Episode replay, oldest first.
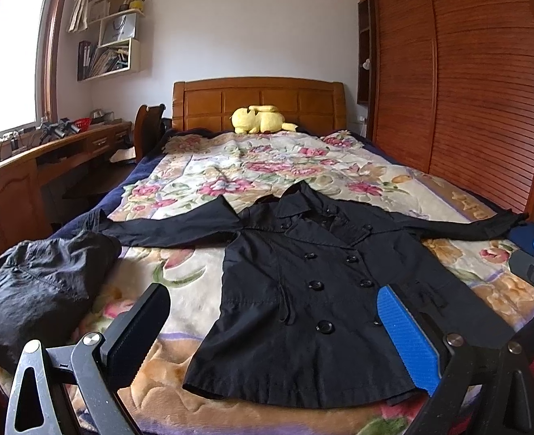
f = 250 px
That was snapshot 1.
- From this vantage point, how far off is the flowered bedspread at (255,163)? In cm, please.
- 117 centimetres
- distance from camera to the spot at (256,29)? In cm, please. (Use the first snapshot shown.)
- 160 centimetres
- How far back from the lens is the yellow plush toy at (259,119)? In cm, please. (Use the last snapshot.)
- 162 centimetres
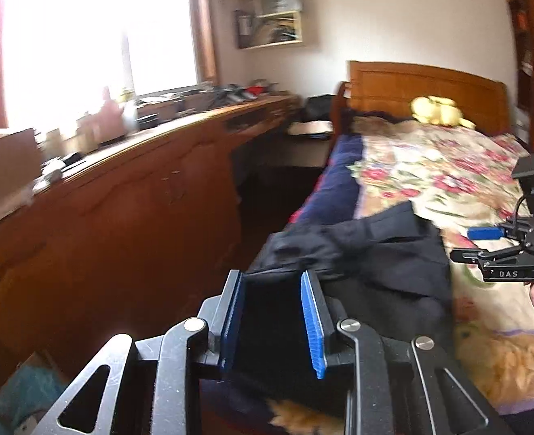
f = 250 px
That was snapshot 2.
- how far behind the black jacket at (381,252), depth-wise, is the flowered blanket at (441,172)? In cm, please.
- 52 centimetres
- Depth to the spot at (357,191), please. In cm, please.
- 70 centimetres
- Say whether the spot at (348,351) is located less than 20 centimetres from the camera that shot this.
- yes
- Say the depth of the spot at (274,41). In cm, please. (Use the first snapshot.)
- 166 centimetres
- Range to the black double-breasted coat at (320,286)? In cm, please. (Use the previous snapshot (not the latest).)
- 39 centimetres
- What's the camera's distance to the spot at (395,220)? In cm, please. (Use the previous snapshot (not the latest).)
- 58 centimetres
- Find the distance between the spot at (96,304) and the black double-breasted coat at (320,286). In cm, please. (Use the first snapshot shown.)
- 39 centimetres
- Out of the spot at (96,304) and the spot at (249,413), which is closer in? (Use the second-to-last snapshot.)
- the spot at (249,413)
